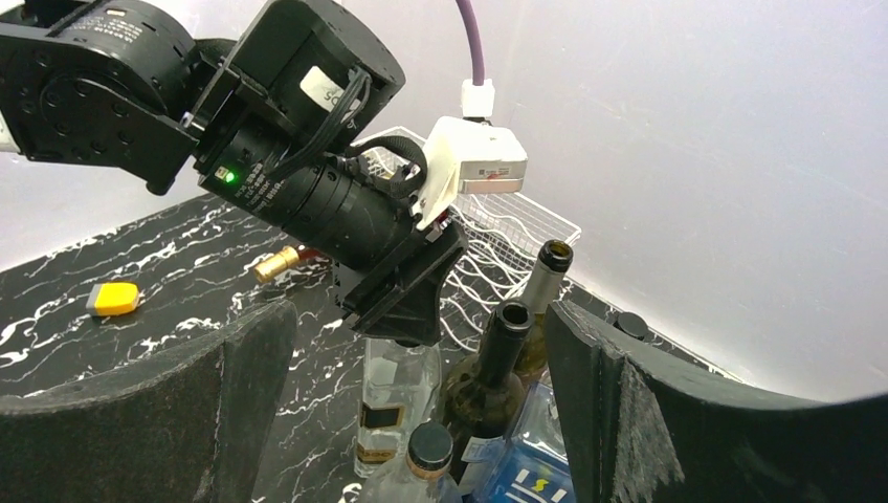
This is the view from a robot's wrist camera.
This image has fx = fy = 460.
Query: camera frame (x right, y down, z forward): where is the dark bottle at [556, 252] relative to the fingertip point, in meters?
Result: (0.106, -0.021, 0.252)
